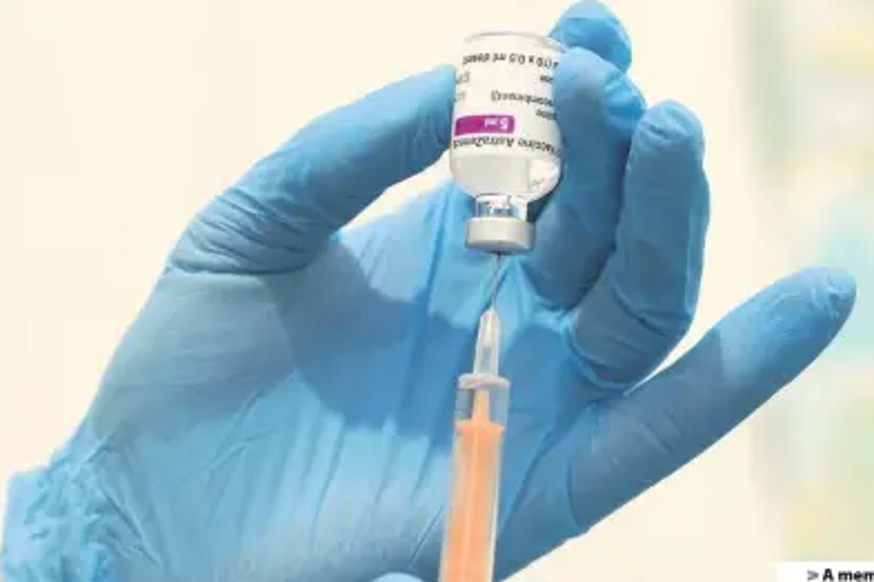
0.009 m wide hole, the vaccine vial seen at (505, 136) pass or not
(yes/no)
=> no
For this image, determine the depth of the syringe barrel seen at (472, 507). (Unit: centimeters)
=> 36.3
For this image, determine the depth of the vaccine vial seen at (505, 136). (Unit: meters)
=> 0.368
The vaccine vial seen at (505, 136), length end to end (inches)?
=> 1.8
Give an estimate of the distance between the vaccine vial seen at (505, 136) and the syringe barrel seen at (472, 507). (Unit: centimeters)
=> 7.7
